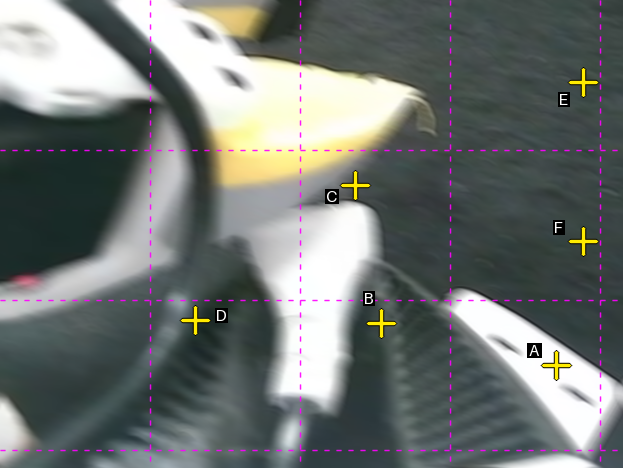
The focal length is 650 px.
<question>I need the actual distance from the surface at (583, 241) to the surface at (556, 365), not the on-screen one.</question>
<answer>The real-world distance between the surface at (583, 241) and the surface at (556, 365) is approximately 1.8 inches.</answer>
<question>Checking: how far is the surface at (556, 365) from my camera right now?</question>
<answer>From the viewpoint of this photo, the surface at (556, 365) is 6.7 inches away.</answer>
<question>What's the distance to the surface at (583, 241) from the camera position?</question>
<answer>Relative to the camera, the surface at (583, 241) sits at a depth of 7.7 inches.</answer>
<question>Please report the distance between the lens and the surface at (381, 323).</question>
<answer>From the lens, the surface at (381, 323) is about 4.5 inches away.</answer>
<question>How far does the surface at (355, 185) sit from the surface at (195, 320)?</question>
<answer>The segment joining the surface at (195, 320) and the surface at (355, 185) has a length of 4.6 inches.</answer>
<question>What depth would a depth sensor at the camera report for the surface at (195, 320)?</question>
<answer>The surface at (195, 320) appears at a camera distance of 4.2 inches.</answer>
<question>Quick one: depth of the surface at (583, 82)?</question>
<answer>The distance between the lens and the surface at (583, 82) is 8.5 inches.</answer>
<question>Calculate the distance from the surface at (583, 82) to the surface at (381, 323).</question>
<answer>In the real scene, the surface at (583, 82) and the surface at (381, 323) are separated by 5.7 inches, point to point.</answer>
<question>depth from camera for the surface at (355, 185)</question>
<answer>The distance between the camera and the surface at (355, 185) comes out to 8.4 inches.</answer>
